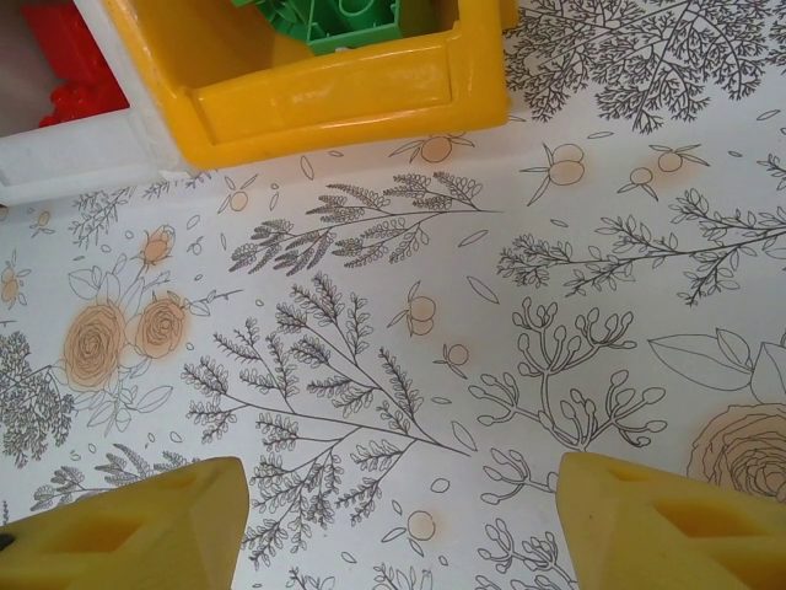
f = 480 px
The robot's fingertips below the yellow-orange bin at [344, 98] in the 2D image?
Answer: yep
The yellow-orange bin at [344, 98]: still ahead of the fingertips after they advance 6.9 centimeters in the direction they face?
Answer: yep
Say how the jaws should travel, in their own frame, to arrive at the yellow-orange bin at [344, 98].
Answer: 1.7 centimeters left, 6.4 centimeters up and 9.3 centimeters forward
